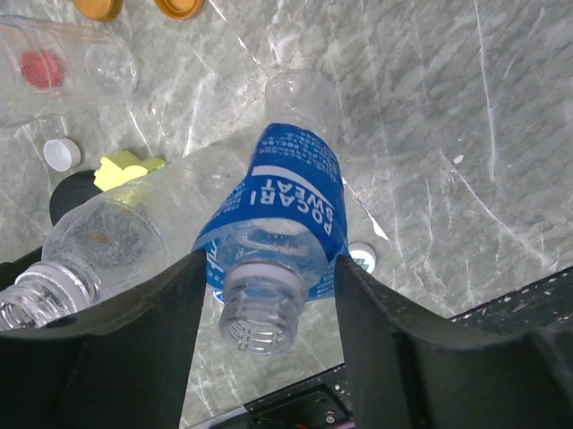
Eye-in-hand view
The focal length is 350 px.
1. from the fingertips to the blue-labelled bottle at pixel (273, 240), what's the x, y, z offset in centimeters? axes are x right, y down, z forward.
(0.1, -0.8, -1.2)
